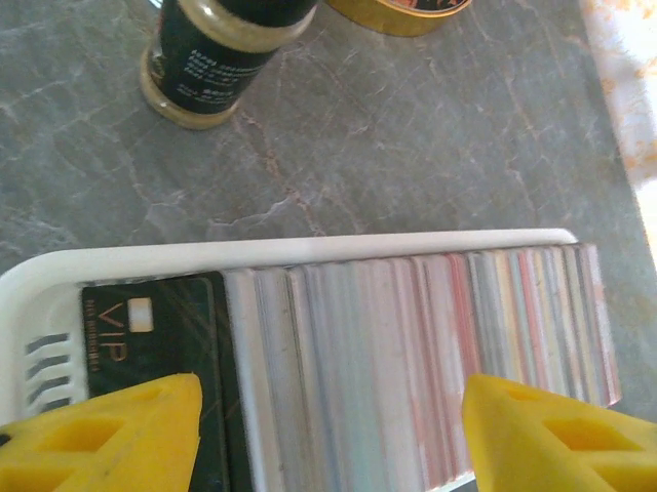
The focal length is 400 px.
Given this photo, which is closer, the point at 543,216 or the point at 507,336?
the point at 507,336

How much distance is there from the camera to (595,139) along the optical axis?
332 millimetres

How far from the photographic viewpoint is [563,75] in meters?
0.32

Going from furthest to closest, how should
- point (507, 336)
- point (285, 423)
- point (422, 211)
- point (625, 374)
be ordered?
1. point (625, 374)
2. point (422, 211)
3. point (507, 336)
4. point (285, 423)

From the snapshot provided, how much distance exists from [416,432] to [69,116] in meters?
0.17

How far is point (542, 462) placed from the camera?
0.200 ft

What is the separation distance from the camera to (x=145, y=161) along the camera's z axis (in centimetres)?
15.9

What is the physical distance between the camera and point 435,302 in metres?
0.15

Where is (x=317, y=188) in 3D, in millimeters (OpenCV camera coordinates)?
(-7, -27, 196)

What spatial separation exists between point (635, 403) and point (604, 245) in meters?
0.13

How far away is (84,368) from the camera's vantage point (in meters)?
0.14

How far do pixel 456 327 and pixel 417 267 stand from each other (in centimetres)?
3.0

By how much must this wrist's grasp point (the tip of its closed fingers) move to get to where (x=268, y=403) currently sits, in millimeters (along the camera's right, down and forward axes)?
(-19, 12, 23)

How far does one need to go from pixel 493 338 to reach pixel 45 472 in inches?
6.02

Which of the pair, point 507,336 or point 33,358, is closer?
point 33,358

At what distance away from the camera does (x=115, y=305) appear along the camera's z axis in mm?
132

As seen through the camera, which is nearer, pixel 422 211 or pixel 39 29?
pixel 39 29

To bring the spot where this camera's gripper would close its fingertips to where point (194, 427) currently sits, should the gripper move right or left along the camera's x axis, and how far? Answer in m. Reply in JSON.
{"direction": "left", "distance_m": 0.032}

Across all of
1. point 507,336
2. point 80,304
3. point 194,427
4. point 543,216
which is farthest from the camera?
point 543,216

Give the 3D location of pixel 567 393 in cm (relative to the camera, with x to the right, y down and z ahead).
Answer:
(11.0, 7.1, 18.7)

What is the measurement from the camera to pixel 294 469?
0.390ft

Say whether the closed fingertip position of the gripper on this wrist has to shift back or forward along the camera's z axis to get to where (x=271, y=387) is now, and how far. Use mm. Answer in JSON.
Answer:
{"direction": "forward", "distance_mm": 25}

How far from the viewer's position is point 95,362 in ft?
0.44

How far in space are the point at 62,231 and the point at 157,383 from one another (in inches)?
3.55

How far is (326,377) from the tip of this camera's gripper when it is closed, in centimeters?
3.4

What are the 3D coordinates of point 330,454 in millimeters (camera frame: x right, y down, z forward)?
(-1, 66, 124)

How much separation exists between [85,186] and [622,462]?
170 millimetres
